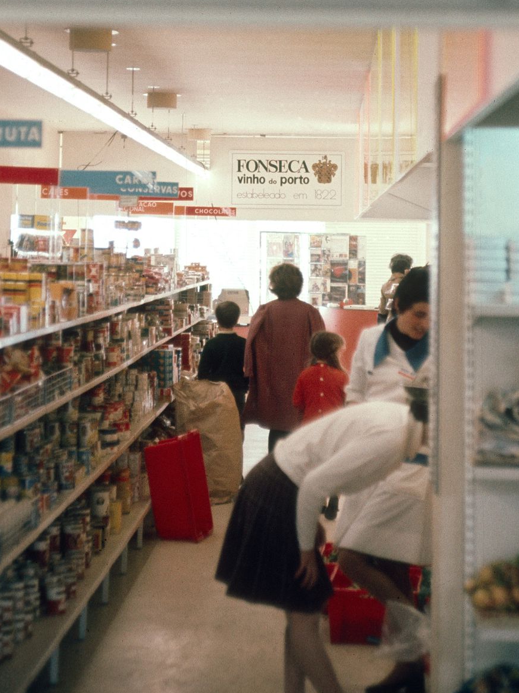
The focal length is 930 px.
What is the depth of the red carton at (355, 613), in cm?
434.8
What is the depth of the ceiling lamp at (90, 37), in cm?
755.5
